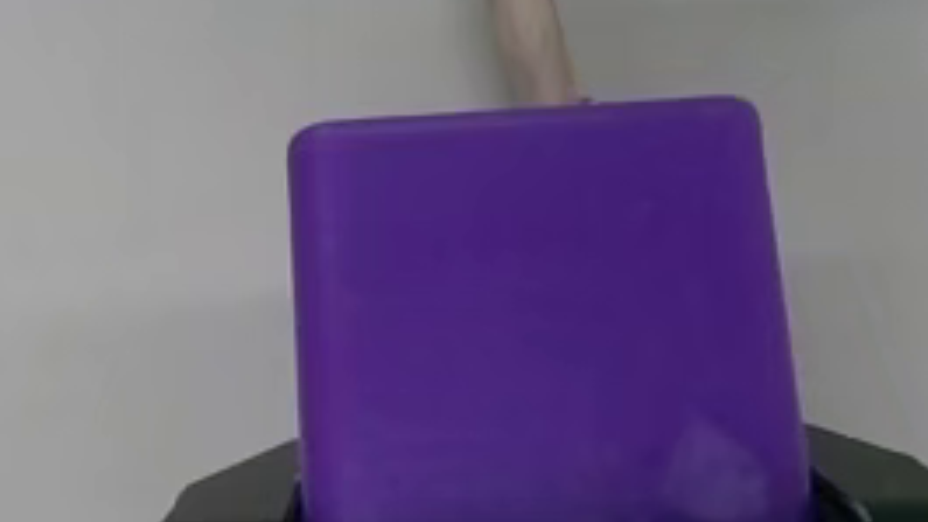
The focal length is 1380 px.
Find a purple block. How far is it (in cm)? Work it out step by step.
Pixel: (551, 425)
Endpoints: (301, 394), (790, 362)
Apparent size = √((790 − 301)² + (394 − 362)²) = 490 px
Real size ≈ 2.7 cm
Distance = focal length × real size ÷ apparent size = 1380 × 2.7 ÷ 490 = 7.6 cm
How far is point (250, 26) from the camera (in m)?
0.116
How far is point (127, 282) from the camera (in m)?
0.108
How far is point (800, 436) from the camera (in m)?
0.076
